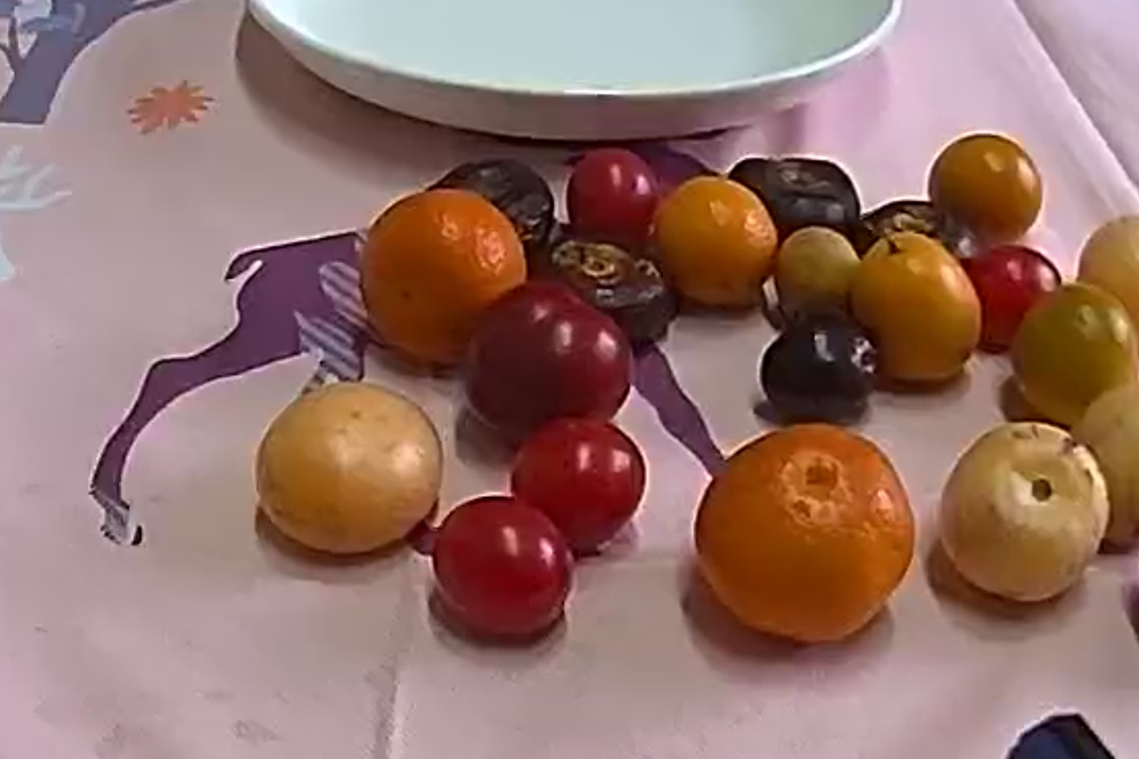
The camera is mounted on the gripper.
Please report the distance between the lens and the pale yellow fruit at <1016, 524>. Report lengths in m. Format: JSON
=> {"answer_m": 0.264}
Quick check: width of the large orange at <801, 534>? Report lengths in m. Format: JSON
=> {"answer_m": 0.048}
